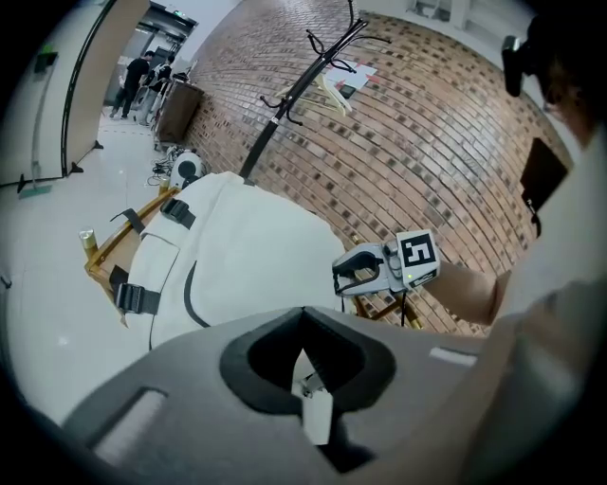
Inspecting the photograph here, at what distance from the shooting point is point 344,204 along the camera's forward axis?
75.7cm

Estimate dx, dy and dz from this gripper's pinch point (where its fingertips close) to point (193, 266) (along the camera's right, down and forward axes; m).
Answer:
(-0.143, -0.020, 0.042)

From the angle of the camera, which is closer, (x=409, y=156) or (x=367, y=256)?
(x=367, y=256)

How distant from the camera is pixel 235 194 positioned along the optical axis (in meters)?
0.240

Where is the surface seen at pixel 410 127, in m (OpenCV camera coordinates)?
(0.555, -0.581, 0.517)

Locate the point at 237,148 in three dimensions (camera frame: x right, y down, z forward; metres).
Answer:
(-0.560, -0.794, 1.054)

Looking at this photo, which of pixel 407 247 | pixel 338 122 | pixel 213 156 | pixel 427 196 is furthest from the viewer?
pixel 213 156

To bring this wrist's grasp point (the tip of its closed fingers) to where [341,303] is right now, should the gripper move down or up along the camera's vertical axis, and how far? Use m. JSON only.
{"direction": "down", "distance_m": 0.075}

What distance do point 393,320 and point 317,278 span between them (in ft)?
2.696

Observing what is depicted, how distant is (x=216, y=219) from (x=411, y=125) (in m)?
0.945

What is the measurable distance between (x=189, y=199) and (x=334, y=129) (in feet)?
2.798

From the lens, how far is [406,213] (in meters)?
0.619

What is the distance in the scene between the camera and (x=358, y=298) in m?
0.455

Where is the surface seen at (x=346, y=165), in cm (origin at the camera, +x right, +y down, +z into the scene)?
(24.2, -40.9, 71.4)

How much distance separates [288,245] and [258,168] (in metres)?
0.974

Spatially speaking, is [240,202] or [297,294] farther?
[240,202]

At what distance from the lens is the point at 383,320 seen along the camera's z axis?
74.8 cm

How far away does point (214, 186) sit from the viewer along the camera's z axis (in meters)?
0.228

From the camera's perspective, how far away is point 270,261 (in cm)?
21.5

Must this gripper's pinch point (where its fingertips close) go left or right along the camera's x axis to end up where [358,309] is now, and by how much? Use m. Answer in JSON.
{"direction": "right", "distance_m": 0.174}

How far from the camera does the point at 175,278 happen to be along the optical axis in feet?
0.444

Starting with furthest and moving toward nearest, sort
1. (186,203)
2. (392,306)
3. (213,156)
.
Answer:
(213,156) > (392,306) > (186,203)

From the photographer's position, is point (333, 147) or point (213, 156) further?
point (213, 156)

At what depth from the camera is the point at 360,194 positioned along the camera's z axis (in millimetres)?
710

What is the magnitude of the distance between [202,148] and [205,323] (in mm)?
1971

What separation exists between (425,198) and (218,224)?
835mm

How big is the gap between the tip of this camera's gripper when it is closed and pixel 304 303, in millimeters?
114
